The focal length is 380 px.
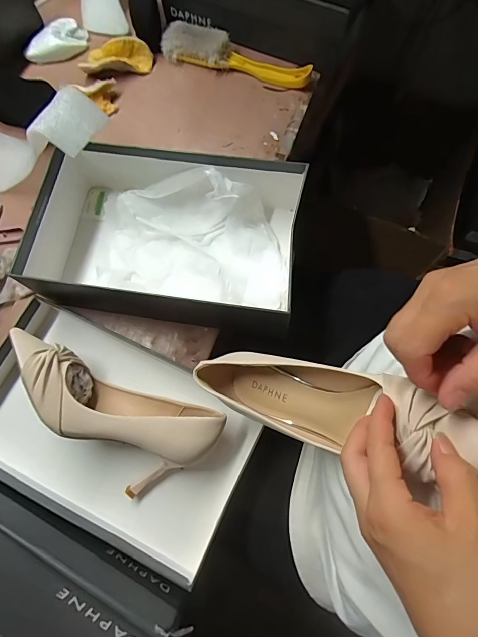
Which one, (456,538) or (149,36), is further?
(149,36)

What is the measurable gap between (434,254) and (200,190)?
0.569 metres

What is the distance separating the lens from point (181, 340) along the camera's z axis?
461mm

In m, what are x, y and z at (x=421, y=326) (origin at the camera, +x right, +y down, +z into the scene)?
(0.112, 0.005, 0.231)

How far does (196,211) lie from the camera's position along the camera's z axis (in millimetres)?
484

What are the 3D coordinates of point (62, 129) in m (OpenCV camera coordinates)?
(-0.194, -0.208, 0.416)

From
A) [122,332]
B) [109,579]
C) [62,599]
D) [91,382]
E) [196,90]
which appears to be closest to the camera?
[62,599]

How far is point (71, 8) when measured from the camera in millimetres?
615

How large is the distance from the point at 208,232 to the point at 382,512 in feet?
1.200

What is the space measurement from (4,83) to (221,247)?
1.267ft

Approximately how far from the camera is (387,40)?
29.97 inches

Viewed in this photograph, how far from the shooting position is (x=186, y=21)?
573 millimetres

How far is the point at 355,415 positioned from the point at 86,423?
252mm

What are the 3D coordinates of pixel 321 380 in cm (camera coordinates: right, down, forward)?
(7.5, 5.6, 34.1)

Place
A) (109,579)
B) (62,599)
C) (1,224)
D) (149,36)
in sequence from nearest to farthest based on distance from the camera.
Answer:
(62,599) < (109,579) < (1,224) < (149,36)

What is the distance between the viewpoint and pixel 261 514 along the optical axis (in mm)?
466

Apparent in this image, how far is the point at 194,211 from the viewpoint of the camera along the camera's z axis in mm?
485

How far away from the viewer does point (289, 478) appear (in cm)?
49.4

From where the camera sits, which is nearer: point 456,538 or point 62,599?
point 456,538

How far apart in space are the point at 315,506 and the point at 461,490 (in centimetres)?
17.7

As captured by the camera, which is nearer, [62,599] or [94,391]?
[62,599]

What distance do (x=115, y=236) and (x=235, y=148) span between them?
0.687 ft

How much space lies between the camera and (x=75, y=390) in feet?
1.339
